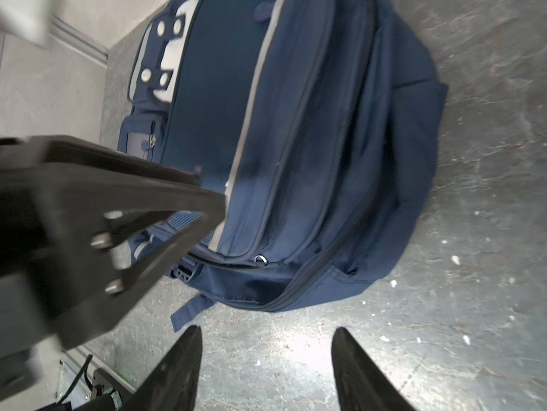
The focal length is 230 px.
> Which is at a greater distance from the camera, the spot at pixel <245, 319> or the spot at pixel <532, 223>?
the spot at pixel <245, 319>
> From where the camera stands, is the spot at pixel <226, 148> or the spot at pixel <139, 365> closer?
the spot at pixel <226, 148>
> Does the spot at pixel <395, 149> lie farther from the camera than the spot at pixel <220, 109>? True or false?
false
